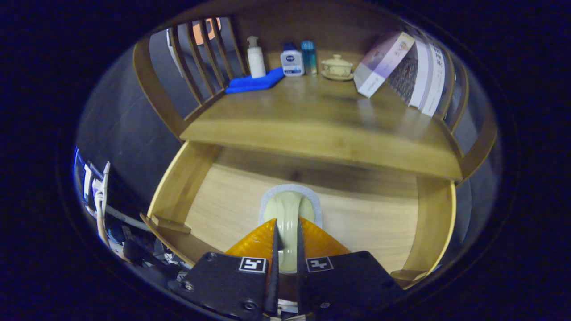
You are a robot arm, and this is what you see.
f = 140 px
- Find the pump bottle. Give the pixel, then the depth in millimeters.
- 256,58, 303 mm
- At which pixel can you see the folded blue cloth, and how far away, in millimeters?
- 254,82, 302 mm
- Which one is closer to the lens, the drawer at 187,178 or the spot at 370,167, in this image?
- the spot at 370,167
